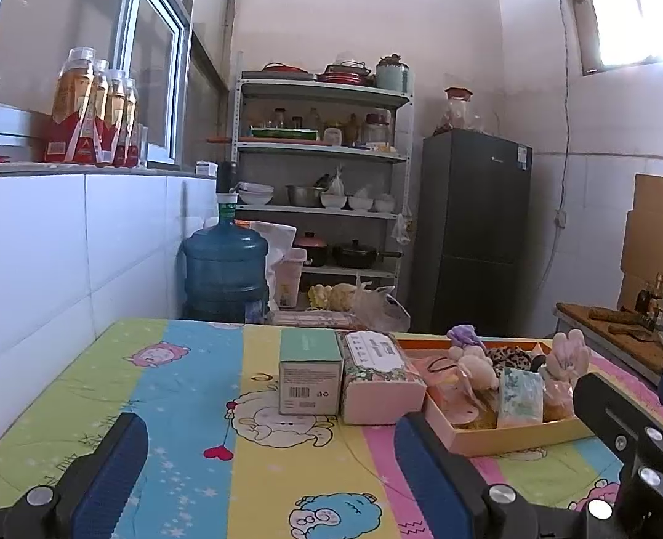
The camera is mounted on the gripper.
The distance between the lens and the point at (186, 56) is 115.7 centimetres.
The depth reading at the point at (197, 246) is 107.0 centimetres.
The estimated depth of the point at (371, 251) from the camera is 227.9 centimetres.
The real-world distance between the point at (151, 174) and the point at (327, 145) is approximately 143.9 centimetres.
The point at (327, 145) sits 207.5 centimetres from the camera.
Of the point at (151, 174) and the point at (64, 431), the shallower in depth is the point at (64, 431).
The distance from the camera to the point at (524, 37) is 209.1 centimetres.
